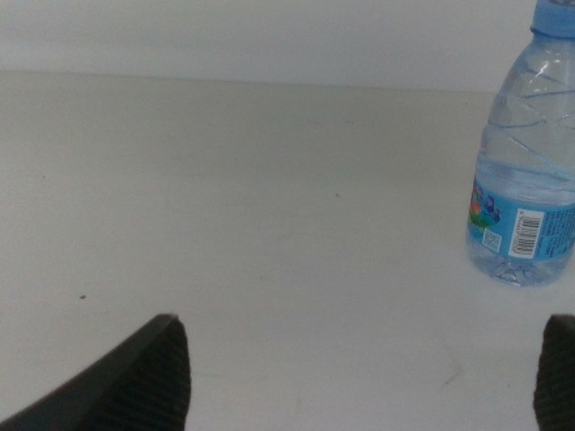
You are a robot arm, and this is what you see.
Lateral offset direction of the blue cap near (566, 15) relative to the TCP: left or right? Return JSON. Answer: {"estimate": "right"}
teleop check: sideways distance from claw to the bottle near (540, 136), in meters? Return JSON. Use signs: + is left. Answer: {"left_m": -0.102}
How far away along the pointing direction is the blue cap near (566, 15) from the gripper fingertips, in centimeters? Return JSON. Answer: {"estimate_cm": 20.2}
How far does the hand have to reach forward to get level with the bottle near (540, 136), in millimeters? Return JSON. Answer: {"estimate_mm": 207}
